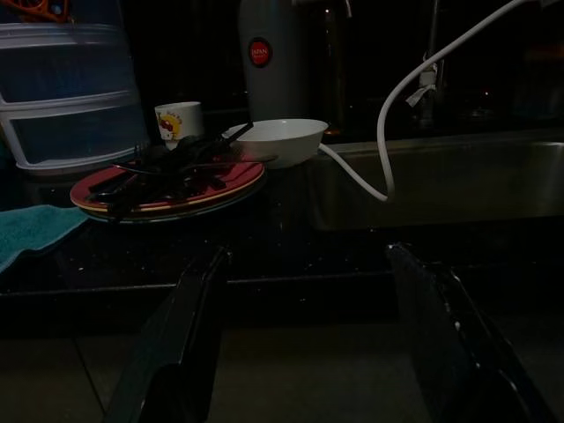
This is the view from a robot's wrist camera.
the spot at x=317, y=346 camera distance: 33.7 centimetres
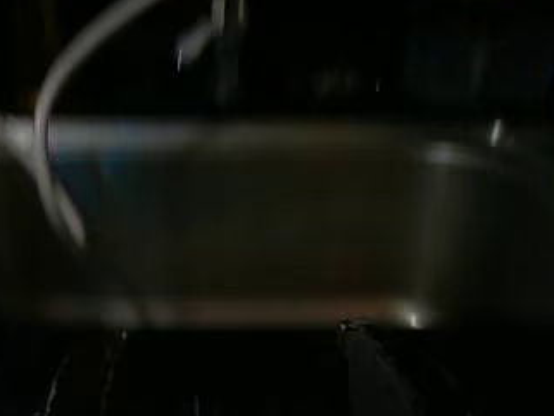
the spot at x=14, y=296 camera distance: 71.3 centimetres
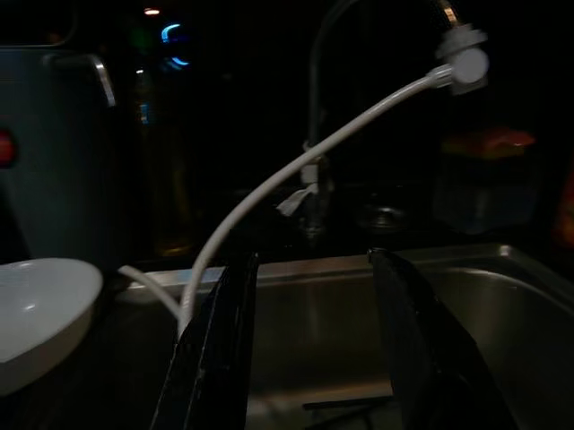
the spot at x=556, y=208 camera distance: 51.5 centimetres
